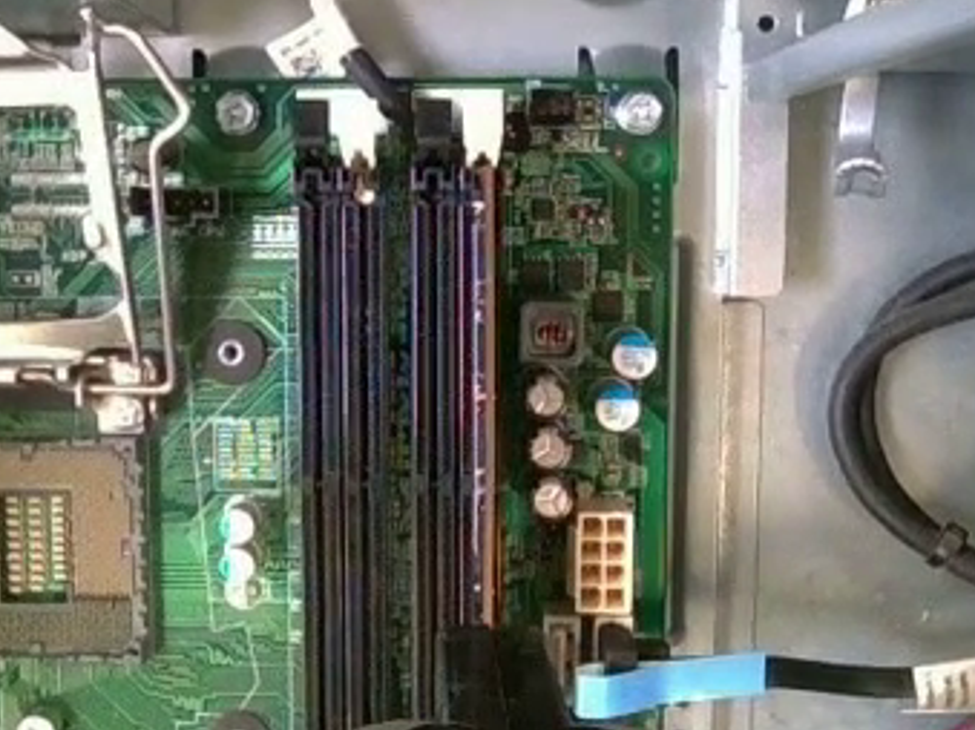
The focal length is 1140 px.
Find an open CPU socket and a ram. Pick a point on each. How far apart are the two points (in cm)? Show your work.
Open CPU socket: at (24, 556), depth ≈ 21.3 cm
Ram: at (484, 415), depth ≈ 19.3 cm
Difference across the image ≈ 9.0 cm
Depth difference = 21.3 - 19.3 = 2.0 cm
Straight-line distance = √(difference across the image² + depth difference²) = √(9.0² + 2.0²) = 9.2 cm
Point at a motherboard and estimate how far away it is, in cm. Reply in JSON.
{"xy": [67, 469], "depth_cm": 21.0}
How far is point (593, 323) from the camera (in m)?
0.207
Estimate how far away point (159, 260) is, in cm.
19.5
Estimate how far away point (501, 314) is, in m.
0.201
